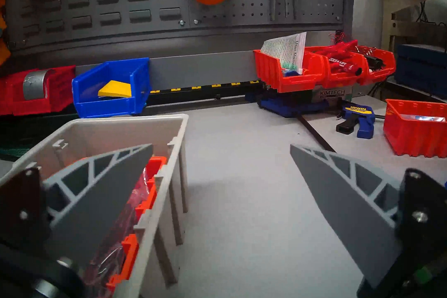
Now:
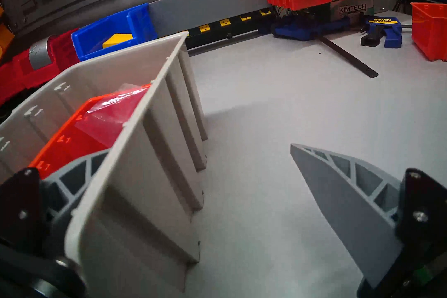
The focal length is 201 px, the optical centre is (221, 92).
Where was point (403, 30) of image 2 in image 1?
[376, 120]
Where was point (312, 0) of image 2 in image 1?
[297, 87]
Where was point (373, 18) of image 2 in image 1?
[349, 105]
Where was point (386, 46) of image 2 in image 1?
[358, 136]
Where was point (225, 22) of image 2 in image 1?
[217, 84]
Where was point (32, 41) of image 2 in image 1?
[27, 66]
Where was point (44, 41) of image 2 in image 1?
[42, 74]
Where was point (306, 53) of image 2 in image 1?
[286, 132]
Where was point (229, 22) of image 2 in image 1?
[220, 85]
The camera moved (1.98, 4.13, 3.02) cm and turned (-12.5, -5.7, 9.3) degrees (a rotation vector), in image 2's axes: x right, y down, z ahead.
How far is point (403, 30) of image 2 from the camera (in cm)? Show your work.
Match in image 1: (376, 120)
Lens distortion: too large to triangulate
Depth by eye ≈ 36.9 cm
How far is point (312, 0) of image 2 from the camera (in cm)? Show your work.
Match in image 1: (297, 87)
Lens distortion: too large to triangulate
Depth by eye ≈ 35.3 cm
